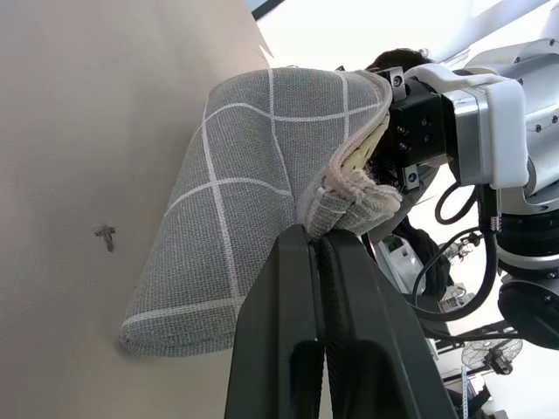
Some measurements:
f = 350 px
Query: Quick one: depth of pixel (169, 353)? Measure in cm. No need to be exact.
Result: Around 10 cm.
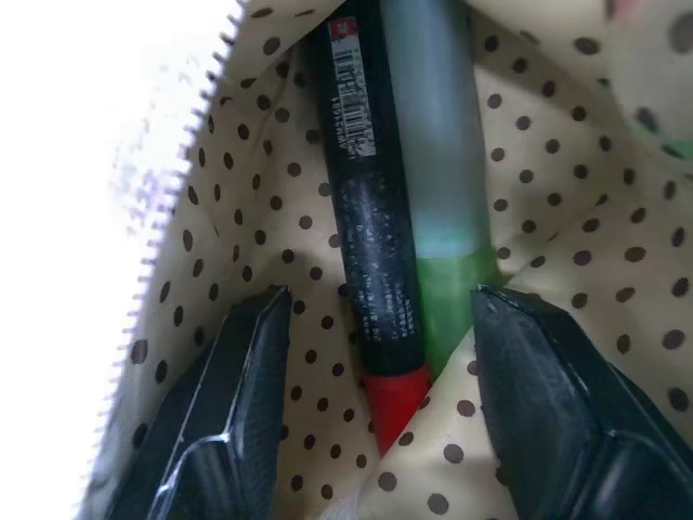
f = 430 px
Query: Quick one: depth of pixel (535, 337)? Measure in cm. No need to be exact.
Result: Around 7 cm.
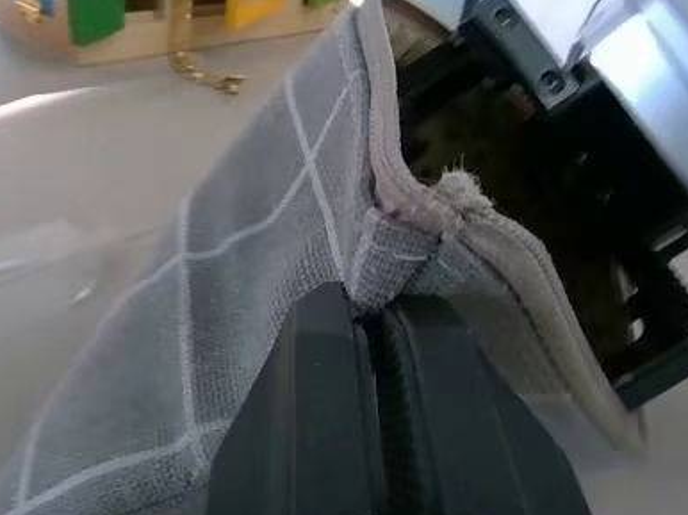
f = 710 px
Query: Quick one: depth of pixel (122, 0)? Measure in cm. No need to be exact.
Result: Around 47 cm.
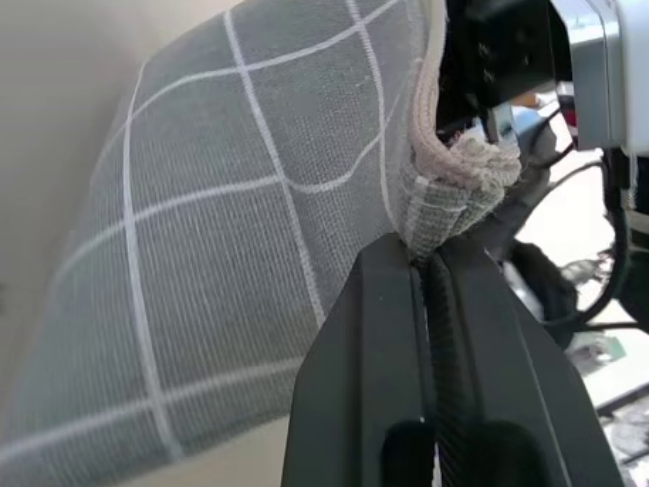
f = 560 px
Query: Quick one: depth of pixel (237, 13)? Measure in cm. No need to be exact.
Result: Around 16 cm.
